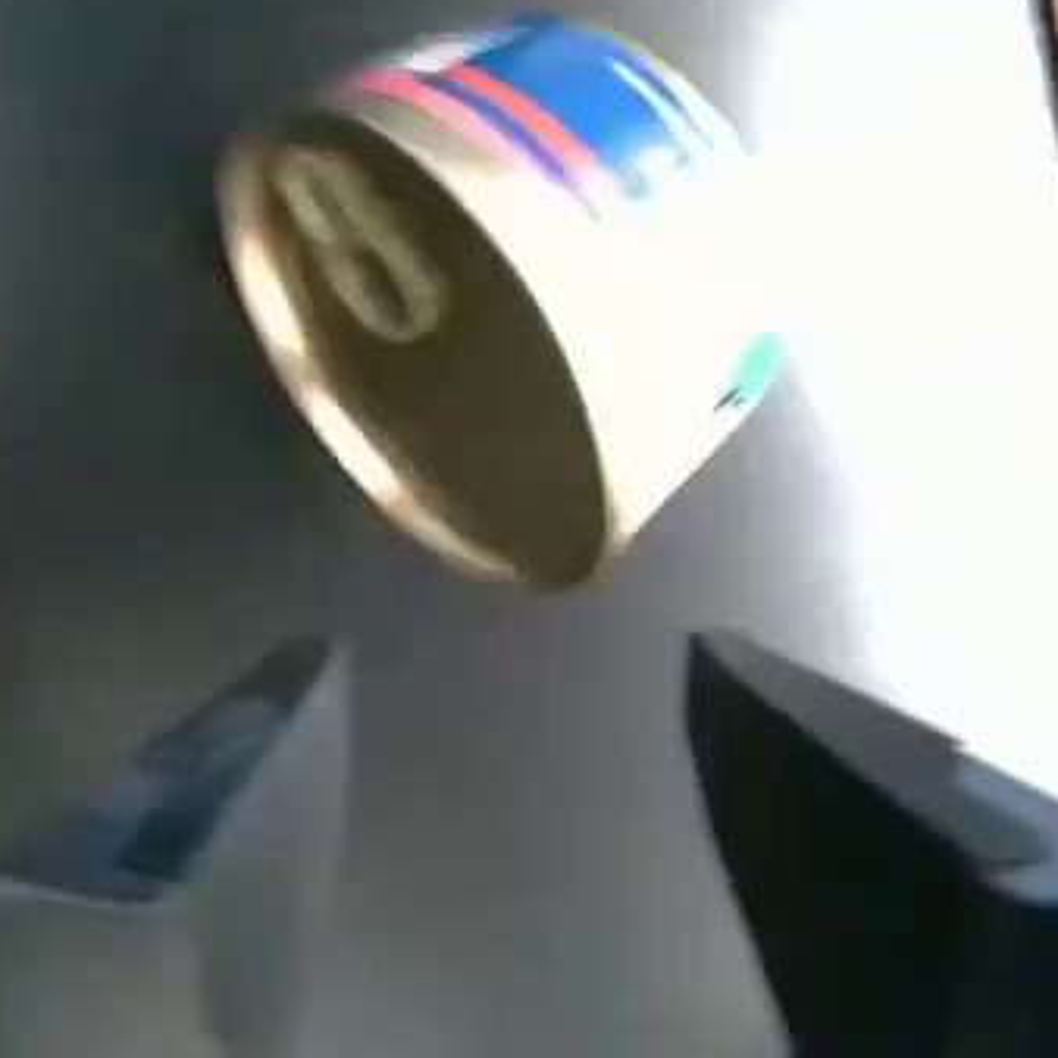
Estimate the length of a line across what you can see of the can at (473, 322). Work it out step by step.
Actual size ~ 8.8 cm
Edges: (307, 419), (746, 164)
Size in pixels = sqrt((746 - 307)**2 + (419 - 164)**2) = 508 px
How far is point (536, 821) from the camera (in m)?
0.232
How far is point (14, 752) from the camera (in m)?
0.181
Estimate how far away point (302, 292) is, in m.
0.180
